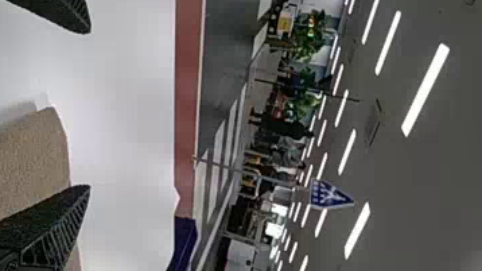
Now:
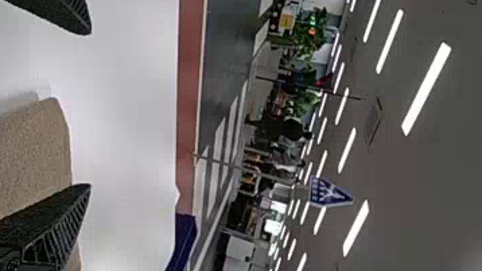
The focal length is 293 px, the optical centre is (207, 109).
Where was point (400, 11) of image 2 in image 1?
[398, 12]
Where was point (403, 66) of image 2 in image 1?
[402, 67]
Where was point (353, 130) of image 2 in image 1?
[353, 131]
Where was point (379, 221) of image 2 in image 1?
[380, 223]
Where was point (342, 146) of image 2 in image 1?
[342, 148]
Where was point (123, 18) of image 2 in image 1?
[118, 17]
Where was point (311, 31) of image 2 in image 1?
[310, 34]
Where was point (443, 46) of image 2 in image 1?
[442, 47]
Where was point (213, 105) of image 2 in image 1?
[212, 108]
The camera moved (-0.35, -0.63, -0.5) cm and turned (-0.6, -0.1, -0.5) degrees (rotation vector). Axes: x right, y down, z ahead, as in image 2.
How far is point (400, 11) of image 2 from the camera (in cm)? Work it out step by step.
Same point in image 1: (398, 12)
Lens distortion: small
Without the rotation = (398, 12) rotated by (0.6, 0.1, 0.5) degrees = (400, 10)
Shift in y = 10 − 11 = -1 px, too small to triangulate
Depth ≈ 540.8 cm
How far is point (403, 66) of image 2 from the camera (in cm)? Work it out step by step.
Same point in image 1: (402, 67)
Lens distortion: small
Without the rotation = (402, 67) rotated by (0.6, 0.1, 0.5) degrees = (403, 66)
Shift in x = 403 − 403 = 0 px, too small to triangulate
Depth ≈ 466.6 cm
